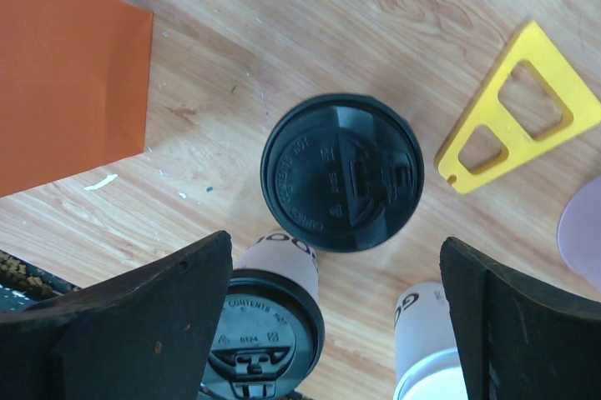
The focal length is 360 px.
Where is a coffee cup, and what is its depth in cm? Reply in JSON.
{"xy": [427, 366], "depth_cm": 22.3}
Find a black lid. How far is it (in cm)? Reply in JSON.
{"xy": [341, 168], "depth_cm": 18.5}
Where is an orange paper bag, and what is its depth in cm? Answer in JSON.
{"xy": [76, 42], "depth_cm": 20.3}
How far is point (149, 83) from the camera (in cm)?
28.6
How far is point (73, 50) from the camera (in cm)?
20.2
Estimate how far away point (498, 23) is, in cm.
27.1
